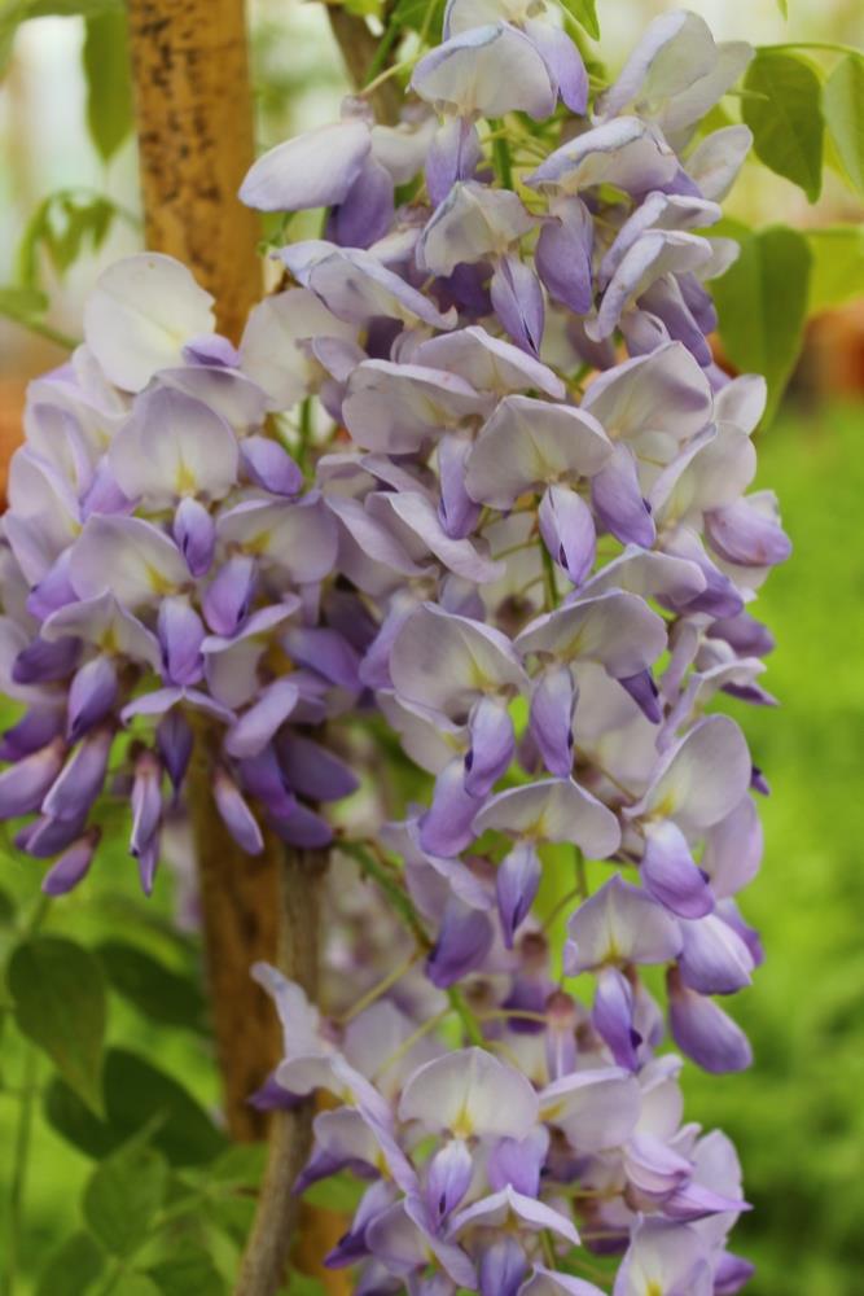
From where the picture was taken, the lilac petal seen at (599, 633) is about 36.0 centimeters away.
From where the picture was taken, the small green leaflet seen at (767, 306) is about 44.8 centimeters away.
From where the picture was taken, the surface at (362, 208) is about 37.3 centimeters away.
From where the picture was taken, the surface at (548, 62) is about 35.6 centimeters away.
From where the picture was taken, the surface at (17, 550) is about 39.1 centimeters away.
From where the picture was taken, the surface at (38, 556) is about 39.3 centimeters away.
